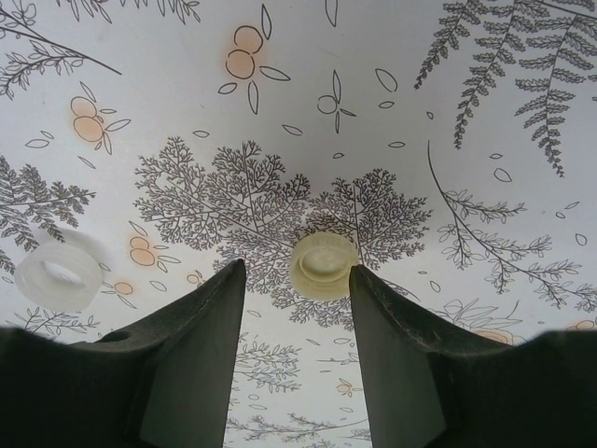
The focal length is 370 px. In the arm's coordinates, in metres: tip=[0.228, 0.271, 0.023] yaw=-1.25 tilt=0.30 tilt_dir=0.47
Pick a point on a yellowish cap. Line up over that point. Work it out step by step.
Yellowish cap: pixel (323, 263)
Where the gripper would land: (297, 255)
Error right in the image ~ 0.011 m
Error up in the image ~ -0.005 m
Image right, in the arm's axes = (cos(yaw), sin(yaw)) = (cos(-1.25), sin(-1.25)) = (0.315, -0.949)
Image up, in the arm's axes = (-sin(yaw), cos(yaw)) = (0.949, 0.315)
Move = error right * image right + error up * image up = 0.011 * (0.315, -0.949) + (-0.005) * (0.949, 0.315) = (-0.001, -0.012) m
Goal = tip + move = (0.228, 0.271) + (-0.001, -0.012) = (0.227, 0.259) m
Distance to move = sqrt((-0.001)**2 + (-0.012)**2) = 0.012 m
Lined up before the move (within 0.02 m)? 0.012 < 0.02, so yes
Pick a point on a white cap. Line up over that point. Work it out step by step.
White cap: pixel (58, 273)
Where the gripper would land: (297, 255)
Error right in the image ~ -0.104 m
Error up in the image ~ -0.009 m
Image right, in the arm's axes = (cos(yaw), sin(yaw)) = (cos(-1.25), sin(-1.25)) = (0.315, -0.949)
Image up, in the arm's axes = (-sin(yaw), cos(yaw)) = (0.949, 0.315)
Move = error right * image right + error up * image up = -0.104 * (0.315, -0.949) + (-0.009) * (0.949, 0.315) = (-0.041, 0.096) m
Goal = tip + move = (0.228, 0.271) + (-0.041, 0.096) = (0.187, 0.367) m
Distance to move = sqrt((-0.041)**2 + 0.096**2) = 0.104 m
Lined up before the move (within 0.02 m)? 0.104 >= 0.02, so no
